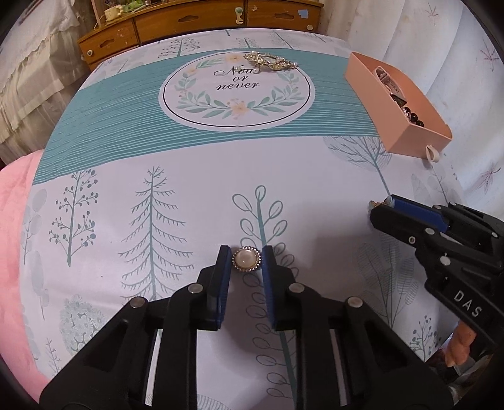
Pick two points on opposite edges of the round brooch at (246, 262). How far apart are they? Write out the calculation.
Physical size ≈ 1.8 cm
Edges: (246, 246), (246, 272)
Size in pixels = 272 − 246 = 26 px
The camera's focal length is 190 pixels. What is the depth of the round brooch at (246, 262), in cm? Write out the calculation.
Depth = focal length × physical size / size in pixels = 190 × 1.8 / 26 = 13.2 cm
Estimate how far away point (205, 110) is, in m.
0.189
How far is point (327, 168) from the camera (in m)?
0.161
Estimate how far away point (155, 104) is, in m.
0.197
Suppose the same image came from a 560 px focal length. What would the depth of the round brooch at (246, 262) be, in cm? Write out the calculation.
Depth = focal length × physical size / size in pixels = 560 × 1.8 / 26 = 38.8 cm
